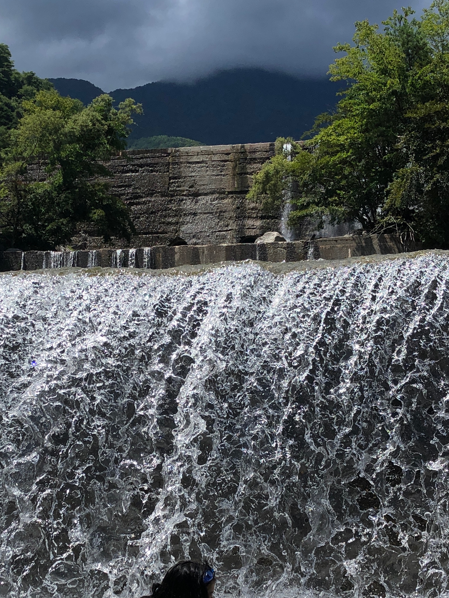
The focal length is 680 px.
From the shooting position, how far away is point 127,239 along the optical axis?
1374cm

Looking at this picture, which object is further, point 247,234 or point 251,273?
point 247,234

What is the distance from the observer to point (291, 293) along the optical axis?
448 centimetres

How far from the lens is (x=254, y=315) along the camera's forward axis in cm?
437

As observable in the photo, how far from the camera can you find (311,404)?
4.13 meters

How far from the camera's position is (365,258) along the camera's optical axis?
15.6ft

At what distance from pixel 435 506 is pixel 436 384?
0.72 meters

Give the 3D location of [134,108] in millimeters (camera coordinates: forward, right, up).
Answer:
(19204, -2492, 5061)

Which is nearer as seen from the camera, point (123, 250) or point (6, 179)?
point (123, 250)

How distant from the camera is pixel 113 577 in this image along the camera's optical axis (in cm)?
363

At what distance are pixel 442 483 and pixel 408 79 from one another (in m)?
8.07

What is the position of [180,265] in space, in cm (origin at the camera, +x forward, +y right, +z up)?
(855, -55, 40)

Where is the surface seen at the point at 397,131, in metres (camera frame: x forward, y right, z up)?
(10.61, 2.43, 2.33)

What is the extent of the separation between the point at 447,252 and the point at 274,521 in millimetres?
2090

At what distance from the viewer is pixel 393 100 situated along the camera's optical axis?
35.0 ft

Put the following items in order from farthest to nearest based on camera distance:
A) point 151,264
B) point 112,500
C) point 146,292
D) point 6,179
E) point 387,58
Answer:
point 6,179 → point 387,58 → point 151,264 → point 146,292 → point 112,500

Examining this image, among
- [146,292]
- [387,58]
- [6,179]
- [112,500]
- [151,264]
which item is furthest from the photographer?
[6,179]

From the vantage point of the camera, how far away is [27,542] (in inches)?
145

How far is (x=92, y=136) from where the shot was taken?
503 inches

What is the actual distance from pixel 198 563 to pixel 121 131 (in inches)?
687

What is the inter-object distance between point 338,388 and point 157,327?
46.7 inches

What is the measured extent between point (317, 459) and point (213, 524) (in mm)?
737

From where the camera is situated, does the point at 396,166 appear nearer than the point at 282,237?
Yes
